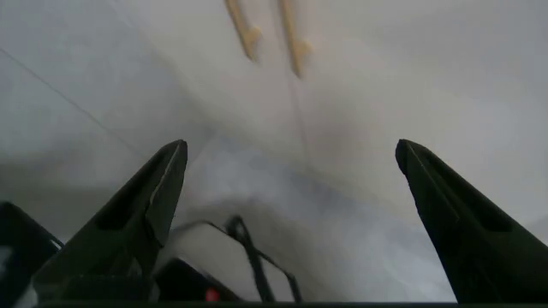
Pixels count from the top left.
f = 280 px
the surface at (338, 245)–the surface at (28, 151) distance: 31 in.
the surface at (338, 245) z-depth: 31 in.
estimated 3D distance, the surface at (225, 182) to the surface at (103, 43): 21 in.
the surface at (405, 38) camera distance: 12 in.
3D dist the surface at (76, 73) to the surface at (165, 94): 10 in.
